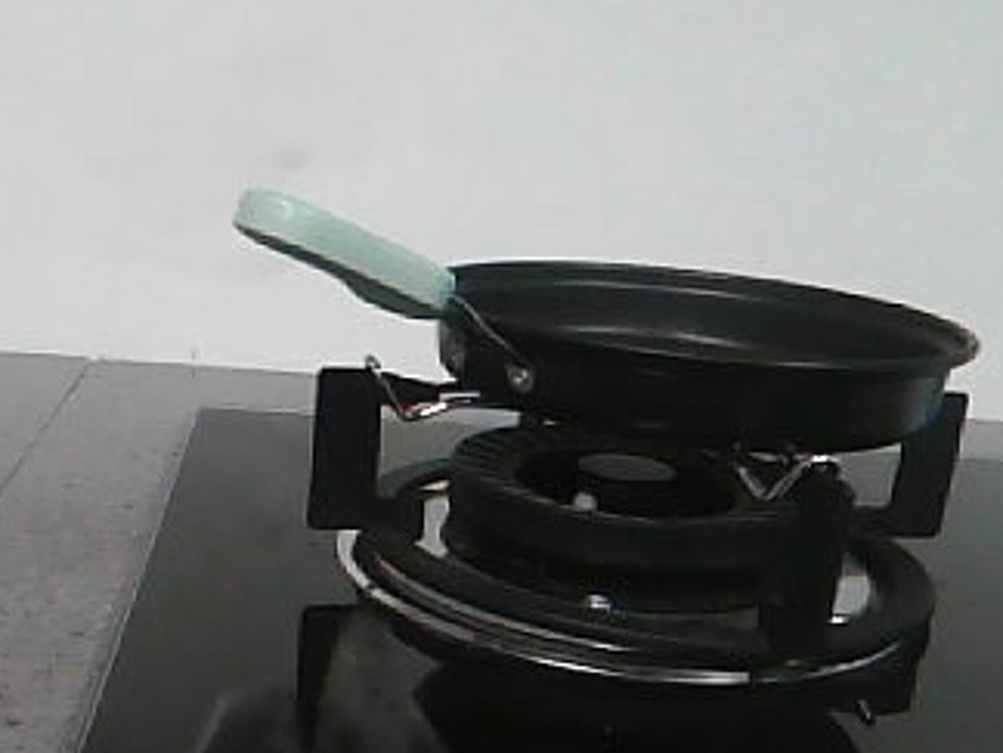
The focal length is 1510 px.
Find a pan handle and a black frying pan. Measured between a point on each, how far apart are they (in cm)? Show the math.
Pan handle: pixel (388, 277), depth ≈ 39.6 cm
Black frying pan: pixel (821, 379), depth ≈ 39.5 cm
Difference in the image plane ≈ 11.5 cm
Depth difference = 39.6 - 39.5 = 0.1 cm
Total distance = sqrt(difference in the image plane^2 + depth difference^2) = sqrt(11.5^2 + 0.1^2) = 11.5 cm
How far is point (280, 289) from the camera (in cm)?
73.0
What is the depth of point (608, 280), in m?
0.54
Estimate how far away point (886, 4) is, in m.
0.69
